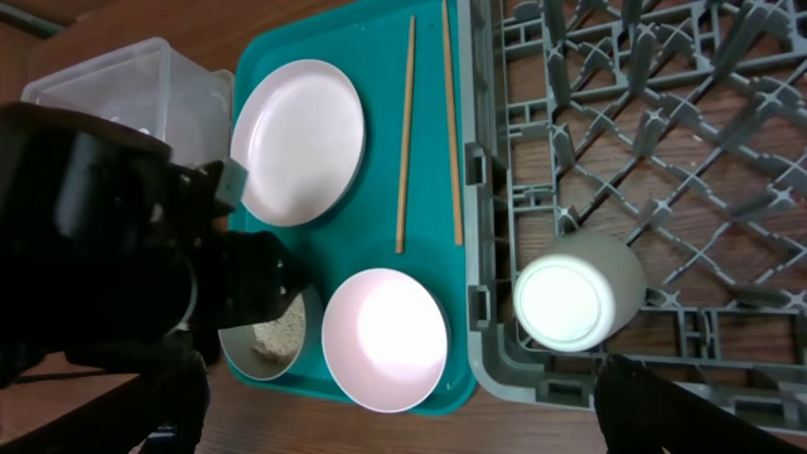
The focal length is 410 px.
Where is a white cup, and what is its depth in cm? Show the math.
Position in the image: (581, 288)
Opposite edges: (545, 252), (615, 332)
Size in pixels = √((615 − 545)² + (332 − 252)²) = 106 px
Physical size ≈ 5.6 cm
Depth = focal length × physical size ÷ size in pixels = 410 × 5.6 ÷ 106 = 21.7 cm
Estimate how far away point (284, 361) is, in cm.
42.4
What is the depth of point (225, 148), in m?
0.512
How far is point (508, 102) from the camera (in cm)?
35.9
